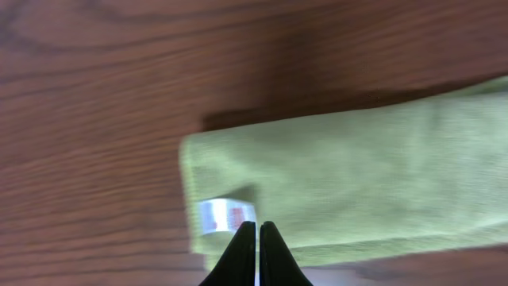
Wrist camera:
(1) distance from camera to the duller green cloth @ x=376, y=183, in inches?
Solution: 5.9 in.
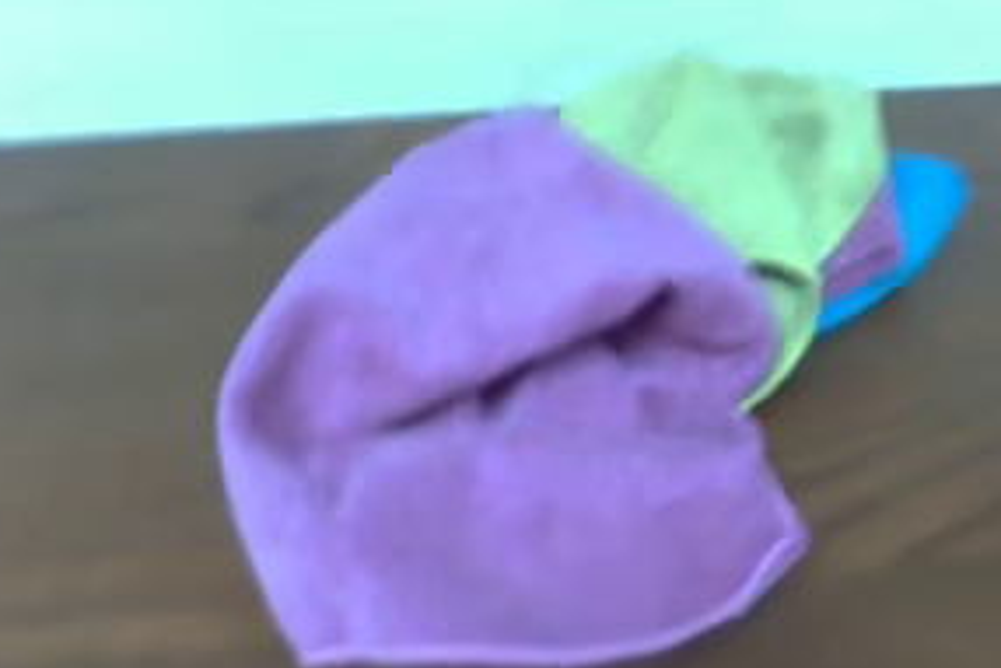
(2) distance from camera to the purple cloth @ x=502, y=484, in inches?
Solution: 12.8 in.
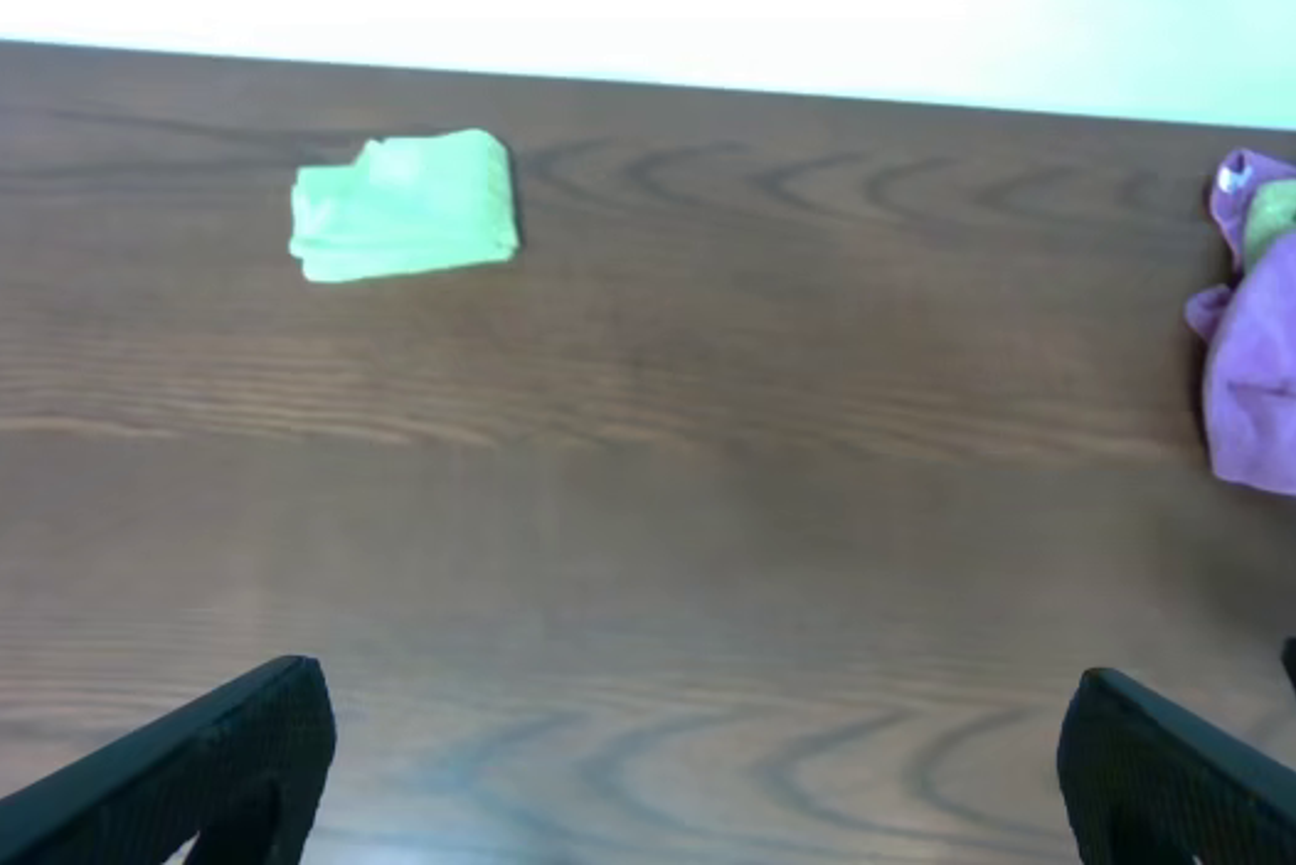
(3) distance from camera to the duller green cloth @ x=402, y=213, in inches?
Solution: 23.8 in.
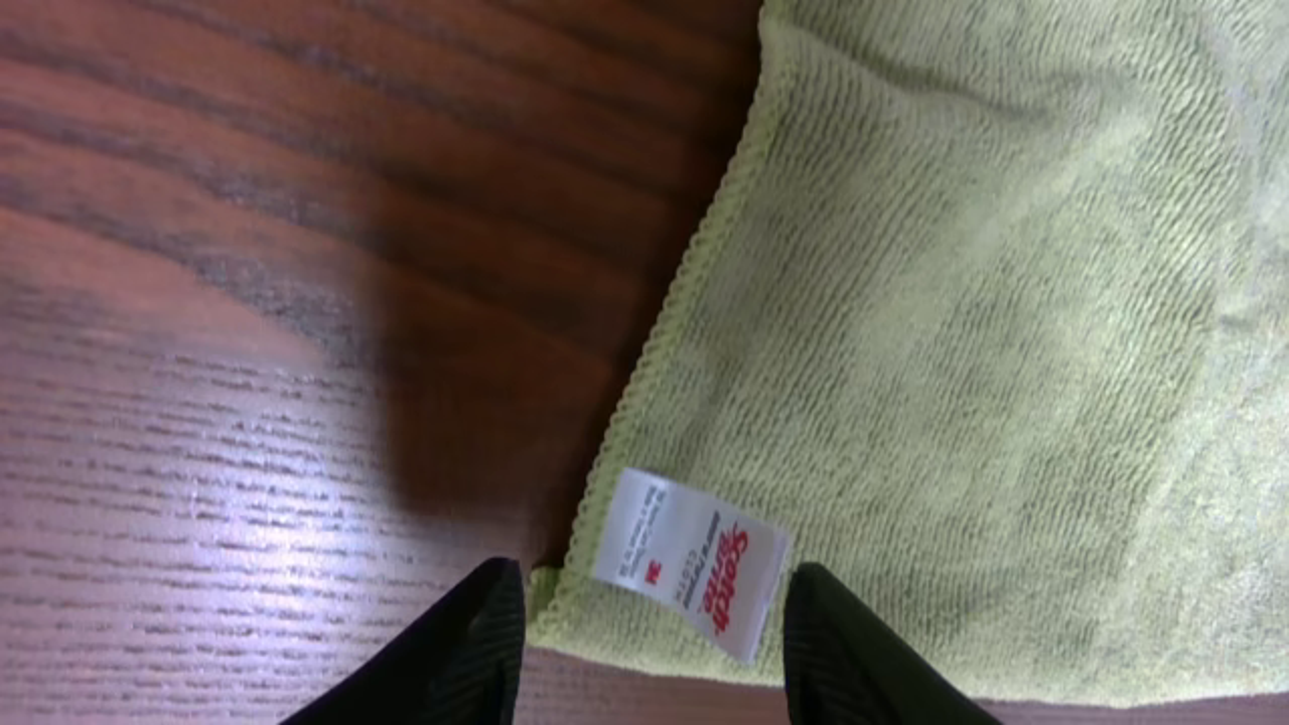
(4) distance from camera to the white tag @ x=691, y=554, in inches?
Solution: 4.5 in.
